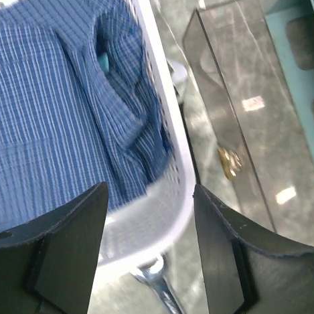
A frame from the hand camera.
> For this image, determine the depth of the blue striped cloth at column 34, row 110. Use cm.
26
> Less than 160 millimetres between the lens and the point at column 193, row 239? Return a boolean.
False
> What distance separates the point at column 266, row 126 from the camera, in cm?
35
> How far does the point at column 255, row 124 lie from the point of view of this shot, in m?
0.34
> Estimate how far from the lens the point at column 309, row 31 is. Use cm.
35
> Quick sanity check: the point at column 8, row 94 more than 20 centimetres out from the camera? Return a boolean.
True
